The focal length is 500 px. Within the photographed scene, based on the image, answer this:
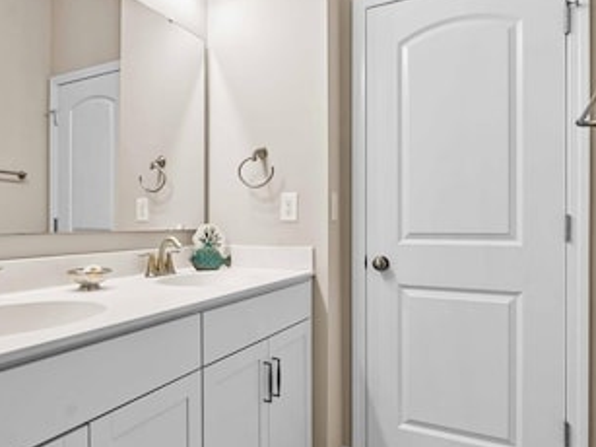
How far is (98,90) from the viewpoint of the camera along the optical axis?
5.52 feet

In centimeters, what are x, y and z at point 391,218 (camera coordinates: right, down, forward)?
(35, -1, 203)

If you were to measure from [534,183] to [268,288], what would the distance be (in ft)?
3.23

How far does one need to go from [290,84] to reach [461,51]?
635 millimetres

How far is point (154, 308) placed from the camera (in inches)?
42.7

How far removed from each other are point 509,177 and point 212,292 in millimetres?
1154

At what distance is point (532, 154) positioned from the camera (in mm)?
1835

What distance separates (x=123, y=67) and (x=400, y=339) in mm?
1476

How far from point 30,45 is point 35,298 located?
767 mm

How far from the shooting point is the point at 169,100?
207 cm

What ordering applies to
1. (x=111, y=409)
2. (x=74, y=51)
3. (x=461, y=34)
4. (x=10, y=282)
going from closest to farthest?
(x=111, y=409)
(x=10, y=282)
(x=74, y=51)
(x=461, y=34)

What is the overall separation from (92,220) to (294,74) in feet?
3.26

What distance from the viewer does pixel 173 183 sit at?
2.04 metres

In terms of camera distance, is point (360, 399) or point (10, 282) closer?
point (10, 282)

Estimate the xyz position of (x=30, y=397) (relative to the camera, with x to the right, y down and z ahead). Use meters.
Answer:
(-0.44, 0.28, 0.74)

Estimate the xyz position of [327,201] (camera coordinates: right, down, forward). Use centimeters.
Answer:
(10, -8, 197)

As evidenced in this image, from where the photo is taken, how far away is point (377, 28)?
2119 mm

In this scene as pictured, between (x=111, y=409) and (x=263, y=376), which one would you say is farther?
(x=263, y=376)

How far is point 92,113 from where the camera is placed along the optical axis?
1654 mm

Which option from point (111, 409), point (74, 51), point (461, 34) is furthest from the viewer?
point (461, 34)

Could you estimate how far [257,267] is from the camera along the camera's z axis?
2.07 metres

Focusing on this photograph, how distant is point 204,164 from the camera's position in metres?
2.23
